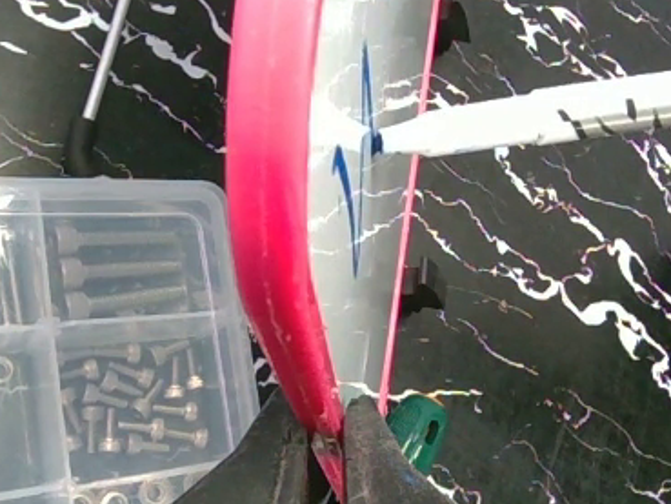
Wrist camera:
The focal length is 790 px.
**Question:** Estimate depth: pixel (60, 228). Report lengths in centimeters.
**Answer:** 25.3 centimetres

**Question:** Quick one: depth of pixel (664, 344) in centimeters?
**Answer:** 45.0 centimetres

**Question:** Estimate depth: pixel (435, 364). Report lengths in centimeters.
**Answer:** 36.7 centimetres

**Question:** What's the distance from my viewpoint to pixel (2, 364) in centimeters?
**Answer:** 23.4 centimetres

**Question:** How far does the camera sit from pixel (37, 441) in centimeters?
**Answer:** 23.4 centimetres

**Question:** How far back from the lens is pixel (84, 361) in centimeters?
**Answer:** 24.6 centimetres

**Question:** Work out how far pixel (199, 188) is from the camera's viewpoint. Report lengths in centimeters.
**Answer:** 27.7 centimetres

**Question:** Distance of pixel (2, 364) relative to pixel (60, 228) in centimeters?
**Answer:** 4.7 centimetres

